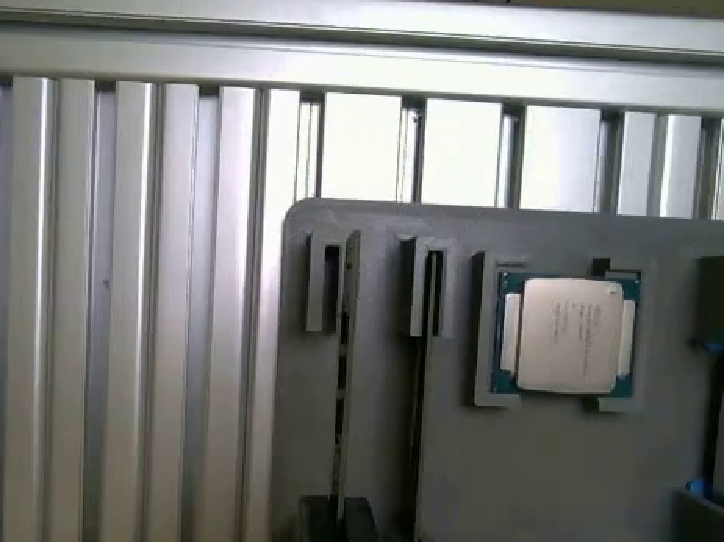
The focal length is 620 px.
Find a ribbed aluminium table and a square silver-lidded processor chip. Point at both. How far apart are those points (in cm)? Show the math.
Ribbed aluminium table: at (19, 347), depth ~ 24.1 cm
Square silver-lidded processor chip: at (563, 338), depth ~ 22.4 cm
Gap across the image ~ 20.6 cm
Depth gap = 24.1 - 22.4 = 1.7 cm
Total distance = sqrt(gap across the image**2 + depth gap**2) = sqrt(20.6**2 + 1.7**2) = 20.7 cm
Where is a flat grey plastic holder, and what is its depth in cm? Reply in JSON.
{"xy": [534, 488], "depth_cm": 24.1}
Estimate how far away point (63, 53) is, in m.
0.234
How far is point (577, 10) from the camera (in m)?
0.237
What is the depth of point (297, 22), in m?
0.234
